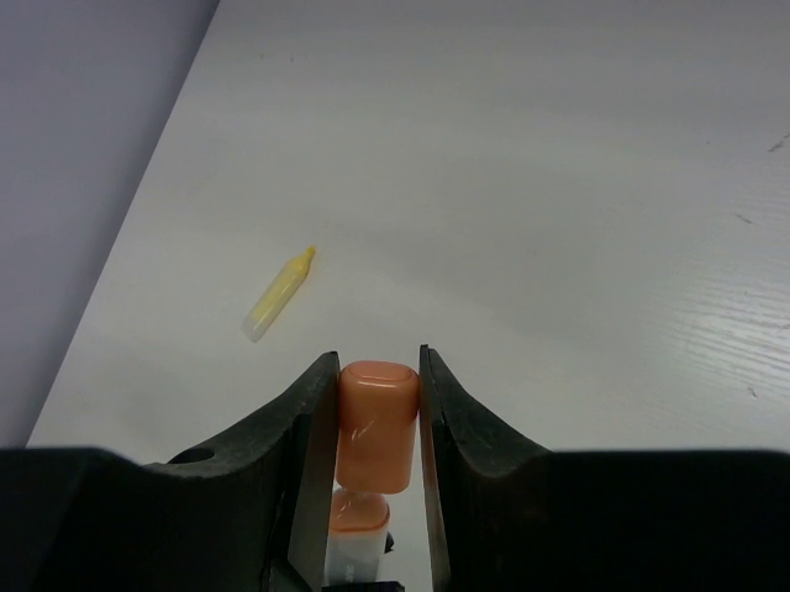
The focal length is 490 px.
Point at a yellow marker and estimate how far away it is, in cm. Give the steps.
Position in the image: (294, 270)
Opposite edges: (247, 335), (313, 246)
Size in pixels = sqrt((313 - 247)^2 + (335 - 246)^2) = 111 px
True size ≈ 10.6 cm
Distance from the camera = focal length * true size / size in pixels = 490 * 10.6 / 111 = 46.8 cm
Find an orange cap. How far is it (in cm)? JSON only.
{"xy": [379, 391], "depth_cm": 13.6}
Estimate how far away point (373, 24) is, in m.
0.50
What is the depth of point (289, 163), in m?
0.50
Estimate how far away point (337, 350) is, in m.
0.41
